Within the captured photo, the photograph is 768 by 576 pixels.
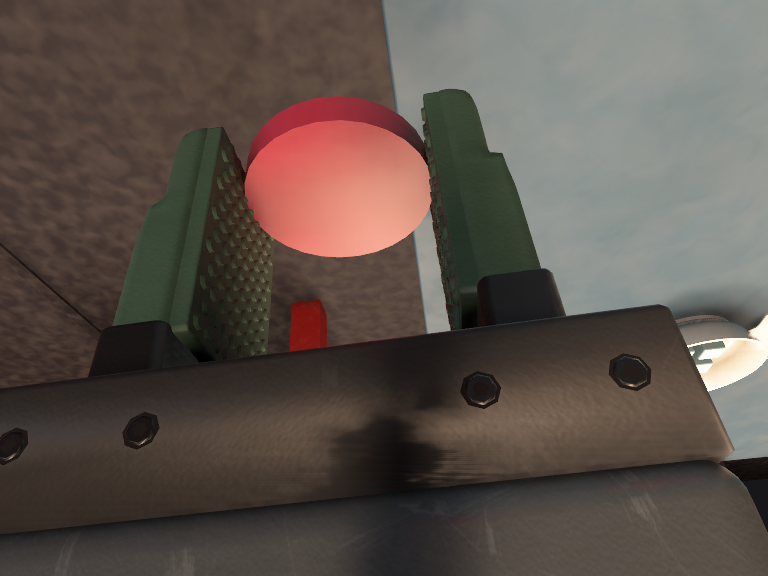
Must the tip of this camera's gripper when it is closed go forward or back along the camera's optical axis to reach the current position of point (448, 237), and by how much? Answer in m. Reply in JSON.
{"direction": "back", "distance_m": 0.039}

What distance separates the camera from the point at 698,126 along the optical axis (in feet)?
1.007

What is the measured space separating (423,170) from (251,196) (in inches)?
1.58

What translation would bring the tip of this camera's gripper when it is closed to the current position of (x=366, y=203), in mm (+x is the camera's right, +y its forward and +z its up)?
(7, -2, -8)

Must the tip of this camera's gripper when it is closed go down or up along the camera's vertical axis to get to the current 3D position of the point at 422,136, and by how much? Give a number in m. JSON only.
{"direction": "up", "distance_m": 0.059}

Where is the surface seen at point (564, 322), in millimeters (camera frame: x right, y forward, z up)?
(23, 67, -4)

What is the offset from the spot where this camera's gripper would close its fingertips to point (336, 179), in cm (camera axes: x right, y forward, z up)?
(0.0, -0.9, -0.3)

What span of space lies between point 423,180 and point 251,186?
0.039 metres

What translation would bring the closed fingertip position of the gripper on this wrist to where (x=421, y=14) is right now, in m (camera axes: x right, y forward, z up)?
(0.028, 0.116, 0.099)

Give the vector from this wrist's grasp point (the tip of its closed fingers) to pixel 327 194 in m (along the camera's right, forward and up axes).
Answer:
(-0.002, -0.006, -0.006)

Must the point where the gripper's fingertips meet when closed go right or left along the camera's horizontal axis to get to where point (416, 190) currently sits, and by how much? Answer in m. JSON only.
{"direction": "right", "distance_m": 0.019}

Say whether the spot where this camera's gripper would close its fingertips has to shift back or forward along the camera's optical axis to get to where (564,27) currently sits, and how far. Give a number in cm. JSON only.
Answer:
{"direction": "forward", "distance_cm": 12.5}

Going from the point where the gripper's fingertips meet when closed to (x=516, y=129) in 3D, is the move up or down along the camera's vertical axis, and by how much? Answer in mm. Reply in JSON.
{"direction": "up", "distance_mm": 63}

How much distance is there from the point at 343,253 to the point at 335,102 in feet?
0.140

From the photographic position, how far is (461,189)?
9.2cm

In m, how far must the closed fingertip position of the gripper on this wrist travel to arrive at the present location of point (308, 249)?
0.022

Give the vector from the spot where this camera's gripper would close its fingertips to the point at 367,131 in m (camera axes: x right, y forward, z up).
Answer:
(0.007, -0.019, 0.005)

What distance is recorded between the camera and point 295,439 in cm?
6.3

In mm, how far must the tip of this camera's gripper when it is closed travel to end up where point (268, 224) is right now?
21

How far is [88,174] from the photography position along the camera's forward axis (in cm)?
129.1
